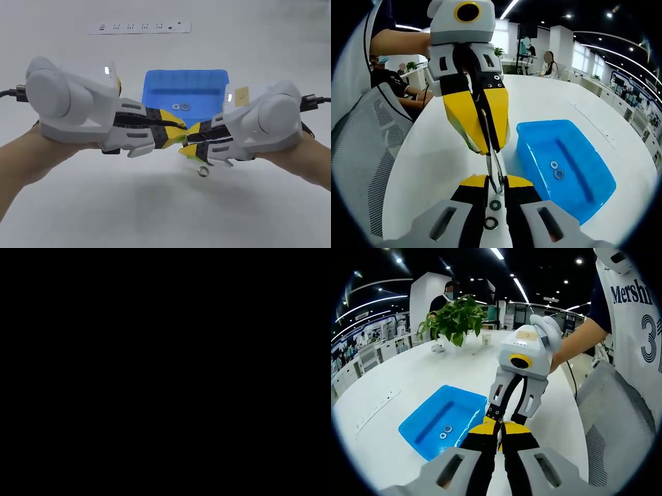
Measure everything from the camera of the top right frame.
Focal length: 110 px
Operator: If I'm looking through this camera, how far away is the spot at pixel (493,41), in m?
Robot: 3.208 metres.
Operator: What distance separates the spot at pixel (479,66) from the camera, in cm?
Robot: It's 9.3 centimetres away.
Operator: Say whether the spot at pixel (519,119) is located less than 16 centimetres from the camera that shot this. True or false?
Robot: False.
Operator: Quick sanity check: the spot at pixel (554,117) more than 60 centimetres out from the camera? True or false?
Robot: False.
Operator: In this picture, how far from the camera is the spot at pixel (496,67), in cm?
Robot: Looks like 9.8 centimetres.
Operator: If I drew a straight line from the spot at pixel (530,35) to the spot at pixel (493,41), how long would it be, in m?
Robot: The distance is about 2.688 metres.
